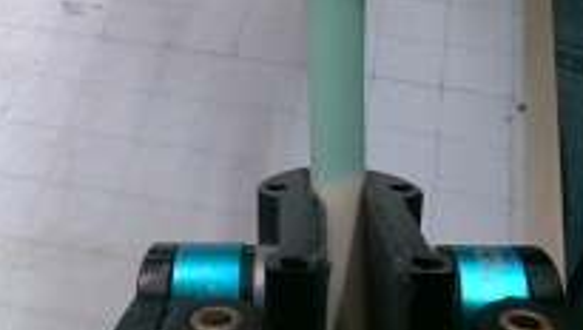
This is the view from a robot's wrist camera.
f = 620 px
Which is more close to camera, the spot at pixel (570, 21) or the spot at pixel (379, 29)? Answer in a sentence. Looking at the spot at pixel (570, 21) and the spot at pixel (379, 29), what sits nearer the lens is the spot at pixel (379, 29).
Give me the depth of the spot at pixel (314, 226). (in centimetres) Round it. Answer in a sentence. From where the picture was taken, the spot at pixel (314, 226) is about 9 cm away.
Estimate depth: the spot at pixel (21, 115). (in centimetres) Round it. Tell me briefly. The depth of the spot at pixel (21, 115) is 20 cm.
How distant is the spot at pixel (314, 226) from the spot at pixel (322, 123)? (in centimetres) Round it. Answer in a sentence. distance from the spot at pixel (322, 123) to the spot at pixel (314, 226) is roughly 2 cm
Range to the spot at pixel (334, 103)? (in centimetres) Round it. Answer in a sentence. In camera coordinates, the spot at pixel (334, 103) has a depth of 10 cm.
